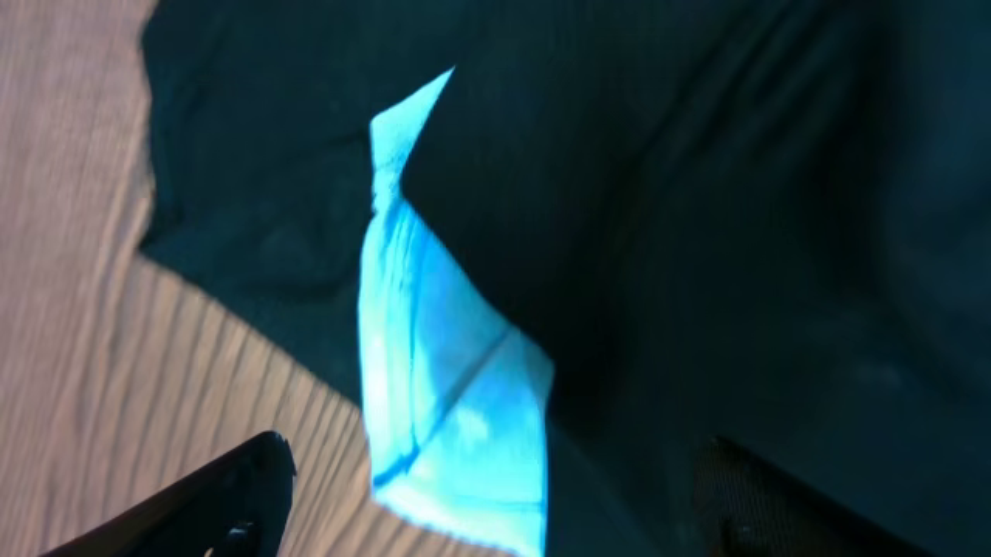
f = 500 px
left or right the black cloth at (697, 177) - Right
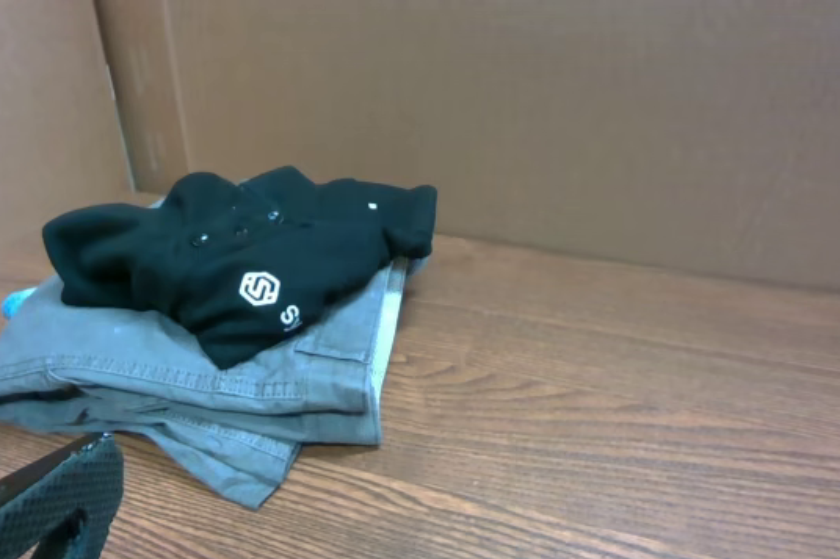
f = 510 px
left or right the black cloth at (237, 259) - Left
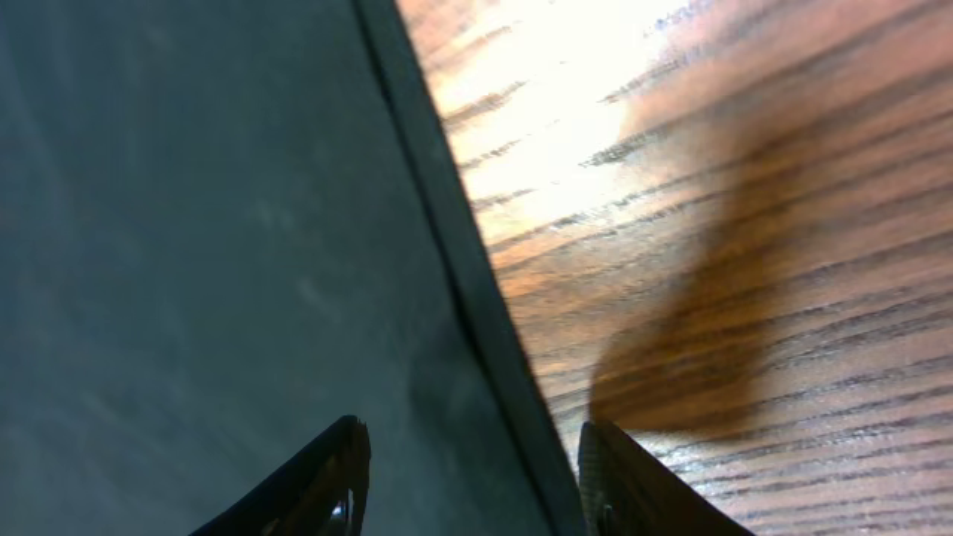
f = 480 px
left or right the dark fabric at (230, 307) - Left
